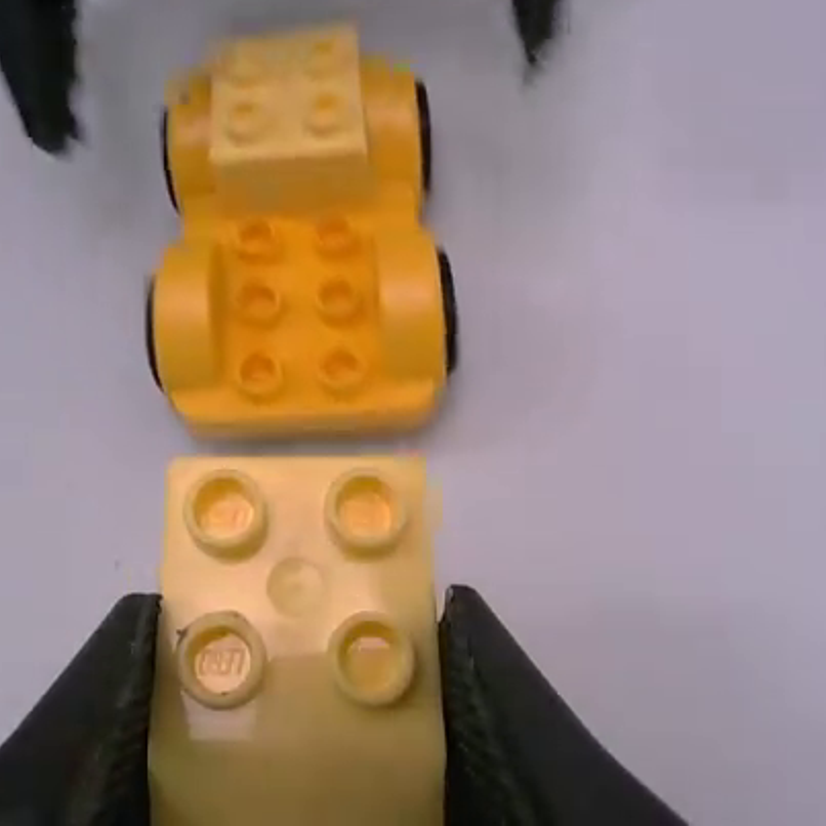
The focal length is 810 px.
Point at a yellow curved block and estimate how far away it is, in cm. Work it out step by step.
Pixel: (298, 671)
Edge pixels: (160, 641), (435, 641)
Apparent size = 435 − 160 = 275 px
Physical size ≈ 3.0 cm
Depth = focal length × physical size / apparent size = 810 × 3.0 / 275 = 8.8 cm
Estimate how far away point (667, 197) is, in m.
0.189
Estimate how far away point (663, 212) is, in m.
0.188
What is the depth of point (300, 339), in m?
0.158
